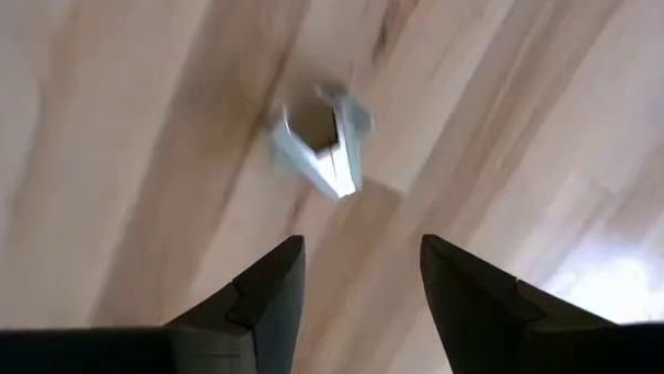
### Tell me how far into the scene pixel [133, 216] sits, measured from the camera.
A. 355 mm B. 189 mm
B

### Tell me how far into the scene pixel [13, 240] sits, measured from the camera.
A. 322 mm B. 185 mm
B

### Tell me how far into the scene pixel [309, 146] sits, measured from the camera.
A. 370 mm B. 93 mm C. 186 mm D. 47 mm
C

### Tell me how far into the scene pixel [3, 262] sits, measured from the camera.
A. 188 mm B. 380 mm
A

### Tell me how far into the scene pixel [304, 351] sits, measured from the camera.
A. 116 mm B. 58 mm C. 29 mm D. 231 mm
D

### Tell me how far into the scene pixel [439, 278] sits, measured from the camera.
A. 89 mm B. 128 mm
A

